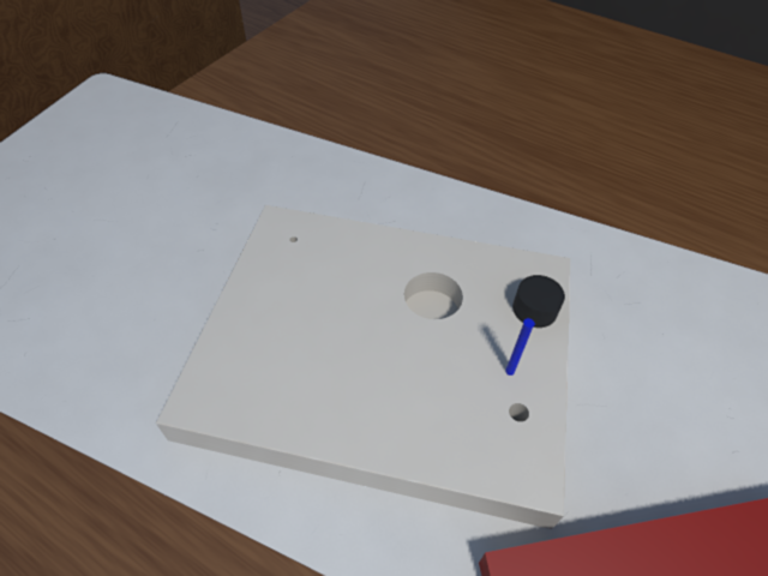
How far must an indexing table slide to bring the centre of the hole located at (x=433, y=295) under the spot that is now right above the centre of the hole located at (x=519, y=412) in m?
0.075 meters
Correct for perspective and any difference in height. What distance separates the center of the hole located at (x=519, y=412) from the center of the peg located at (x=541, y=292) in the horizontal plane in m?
0.060 meters
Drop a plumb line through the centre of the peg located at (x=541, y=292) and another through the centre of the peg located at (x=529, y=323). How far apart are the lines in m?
0.041 meters
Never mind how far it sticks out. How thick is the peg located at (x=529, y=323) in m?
0.005 meters
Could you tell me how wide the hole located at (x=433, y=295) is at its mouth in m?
0.031 meters
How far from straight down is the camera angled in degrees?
38°
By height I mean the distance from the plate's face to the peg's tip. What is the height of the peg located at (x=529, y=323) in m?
0.041 meters
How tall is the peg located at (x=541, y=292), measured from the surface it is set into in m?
0.014 meters
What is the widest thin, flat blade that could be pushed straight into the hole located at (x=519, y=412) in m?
0.009 meters
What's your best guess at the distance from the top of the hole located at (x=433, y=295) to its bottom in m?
0.016 meters
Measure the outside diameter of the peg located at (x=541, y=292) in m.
0.023 meters
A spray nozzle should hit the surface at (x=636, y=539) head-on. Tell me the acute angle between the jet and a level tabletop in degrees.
79°
